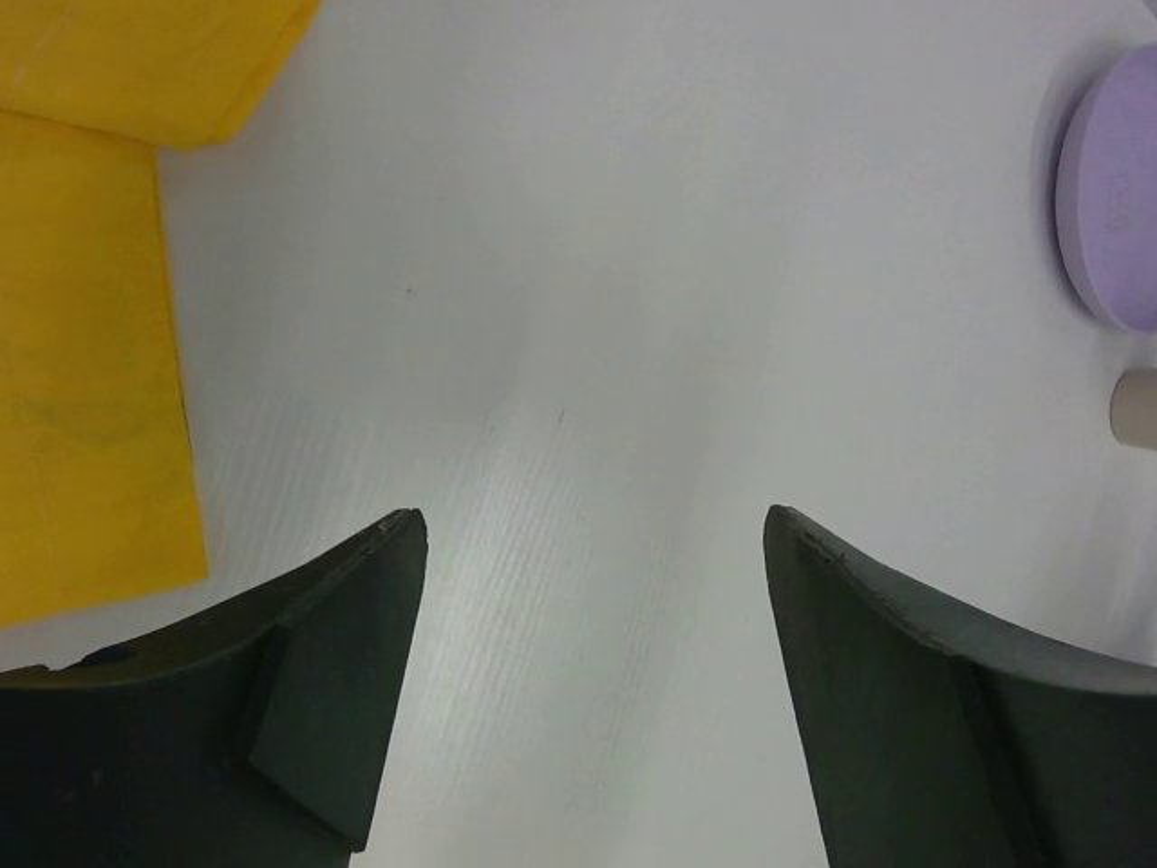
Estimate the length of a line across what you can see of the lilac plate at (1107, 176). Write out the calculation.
Physical span ≈ 16.2 cm
Opposite edges: (1106, 73), (1106, 320)
Apparent span = 320 − 73 = 247 px
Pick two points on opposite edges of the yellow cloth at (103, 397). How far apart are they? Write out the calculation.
Physical span ≈ 15.6 cm
Opposite edges: (103, 134), (103, 601)
Apparent span = 601 − 134 = 467 px
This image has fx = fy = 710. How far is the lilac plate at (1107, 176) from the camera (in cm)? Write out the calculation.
Depth = focal length × physical span ÷ apparent span = 710 × 16.2 ÷ 247 = 46.6 cm
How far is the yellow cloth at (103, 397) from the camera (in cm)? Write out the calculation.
Depth = focal length × physical span ÷ apparent span = 710 × 15.6 ÷ 467 = 23.7 cm
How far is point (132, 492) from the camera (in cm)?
24.0
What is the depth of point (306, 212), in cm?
26.0
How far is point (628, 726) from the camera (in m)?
0.349
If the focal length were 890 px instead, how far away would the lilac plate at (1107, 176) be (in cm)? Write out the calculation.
Depth = focal length × physical span ÷ apparent span = 890 × 16.2 ÷ 247 = 58.4 cm
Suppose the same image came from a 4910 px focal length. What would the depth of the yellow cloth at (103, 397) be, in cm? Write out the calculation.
Depth = focal length × physical span ÷ apparent span = 4910 × 15.6 ÷ 467 = 164.0 cm
